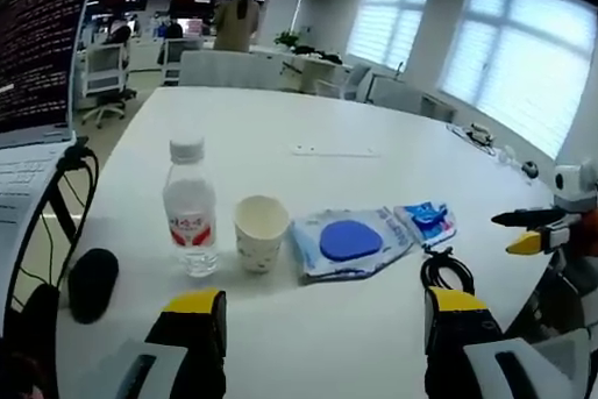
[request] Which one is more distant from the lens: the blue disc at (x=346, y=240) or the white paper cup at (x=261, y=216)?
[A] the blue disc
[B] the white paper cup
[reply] [A] the blue disc
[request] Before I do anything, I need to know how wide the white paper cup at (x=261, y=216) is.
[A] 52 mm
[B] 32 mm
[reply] [A] 52 mm
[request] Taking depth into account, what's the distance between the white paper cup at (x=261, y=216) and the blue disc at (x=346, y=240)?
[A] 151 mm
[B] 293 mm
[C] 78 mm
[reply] [A] 151 mm
